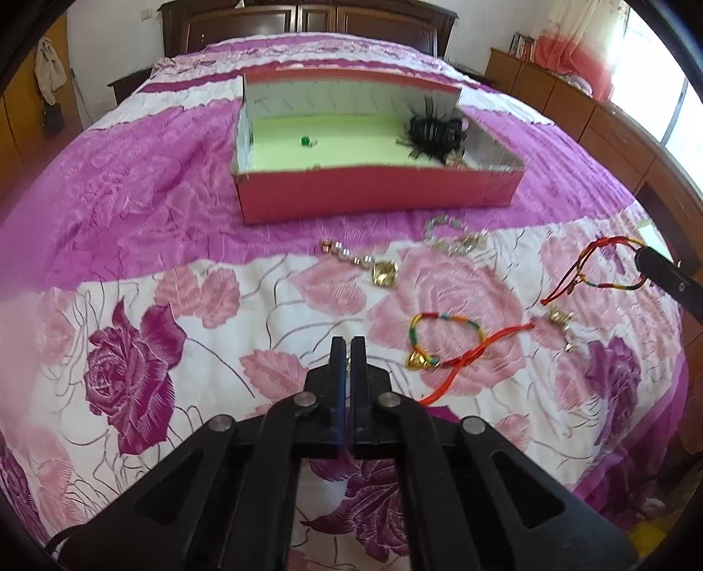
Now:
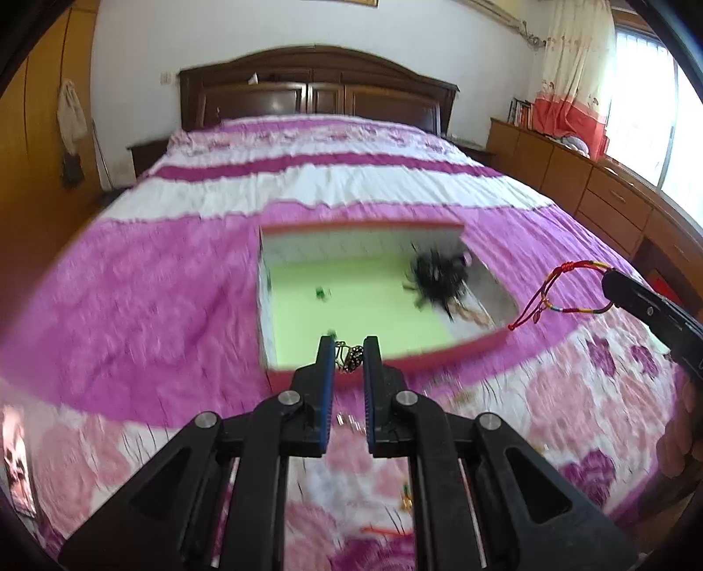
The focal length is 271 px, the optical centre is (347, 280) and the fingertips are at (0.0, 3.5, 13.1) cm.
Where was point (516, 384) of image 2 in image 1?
[528, 241]
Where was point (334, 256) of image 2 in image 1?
[323, 111]
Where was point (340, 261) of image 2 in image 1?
[329, 116]
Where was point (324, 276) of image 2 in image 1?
[311, 127]
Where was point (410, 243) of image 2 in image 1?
[403, 102]
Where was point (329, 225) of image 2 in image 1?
[316, 72]
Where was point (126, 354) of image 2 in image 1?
[92, 219]
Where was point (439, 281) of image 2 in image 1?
[435, 139]
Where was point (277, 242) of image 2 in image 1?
[260, 89]
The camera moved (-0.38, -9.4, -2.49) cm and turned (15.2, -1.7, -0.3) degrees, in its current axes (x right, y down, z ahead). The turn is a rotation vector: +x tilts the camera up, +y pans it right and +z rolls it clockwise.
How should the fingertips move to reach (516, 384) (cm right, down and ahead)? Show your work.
In image 1: (528, 241)
Lens distortion: too large to triangulate
Depth by eye ≈ 24.2 cm
Right of the camera ≈ 18.9 cm
Down from the camera ≈ 11.7 cm
From the fingertips = (right, down, depth) - fingertips = (18.9, 11.7, 24.2) - (0.0, 3.5, 13.1) = (18.9, 8.2, 11.1) cm
Would closing now pinch that exact spot? no
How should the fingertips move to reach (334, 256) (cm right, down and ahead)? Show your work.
In image 1: (323, 111)
Lens distortion: too large to triangulate
Depth by eye ≈ 34.0 cm
Right of the camera = (x - centre x) × depth / focal length = (334 - 347) × 34.0 / 271 = -1.6 cm
Down from the camera = (y - centre y) × depth / focal length = (256 - 280) × 34.0 / 271 = -3.0 cm
From the fingertips = (right, down, depth) - fingertips = (-1.6, -3.0, 34.0) - (0.0, 3.5, 13.1) = (-1.6, -6.5, 20.9) cm
Would closing now pinch that exact spot? no
